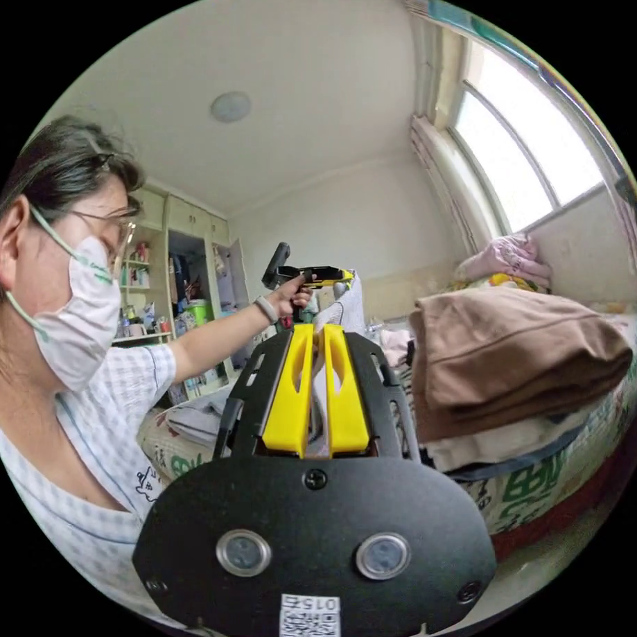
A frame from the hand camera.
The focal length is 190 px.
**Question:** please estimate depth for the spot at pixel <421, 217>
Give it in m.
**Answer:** 2.65 metres.

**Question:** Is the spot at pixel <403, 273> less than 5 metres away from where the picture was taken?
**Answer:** Yes.

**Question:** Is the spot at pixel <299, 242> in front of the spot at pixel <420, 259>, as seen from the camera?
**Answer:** No.

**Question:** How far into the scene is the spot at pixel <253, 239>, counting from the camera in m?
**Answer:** 3.33 metres.

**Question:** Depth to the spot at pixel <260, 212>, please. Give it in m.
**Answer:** 3.31 metres.

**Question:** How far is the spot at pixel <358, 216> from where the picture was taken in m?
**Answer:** 2.91 metres.

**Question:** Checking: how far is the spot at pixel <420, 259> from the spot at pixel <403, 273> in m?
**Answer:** 0.36 metres.

